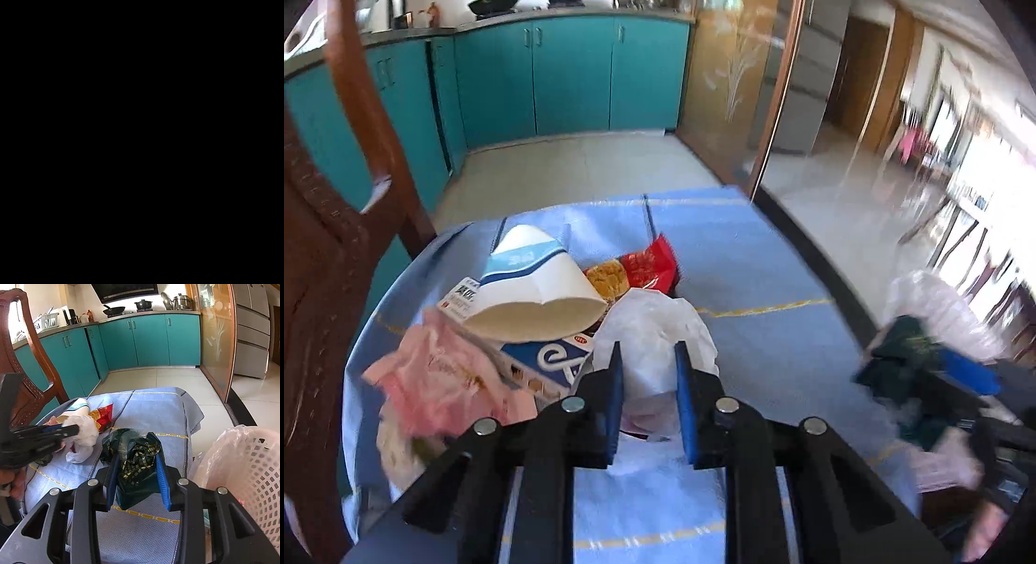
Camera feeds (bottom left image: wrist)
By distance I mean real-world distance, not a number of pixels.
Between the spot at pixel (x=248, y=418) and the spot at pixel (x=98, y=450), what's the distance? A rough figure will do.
1086 mm
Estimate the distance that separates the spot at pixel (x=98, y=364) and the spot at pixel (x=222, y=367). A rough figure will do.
1300 mm
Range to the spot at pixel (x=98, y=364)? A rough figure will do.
1383 mm
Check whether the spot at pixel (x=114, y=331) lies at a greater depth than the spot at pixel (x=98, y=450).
Yes
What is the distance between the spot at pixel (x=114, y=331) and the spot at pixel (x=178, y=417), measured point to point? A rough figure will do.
1595 mm
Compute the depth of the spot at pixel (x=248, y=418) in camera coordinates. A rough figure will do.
786 mm
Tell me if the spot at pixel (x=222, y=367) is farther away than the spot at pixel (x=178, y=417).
Yes
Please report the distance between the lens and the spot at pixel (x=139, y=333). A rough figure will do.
1335 mm
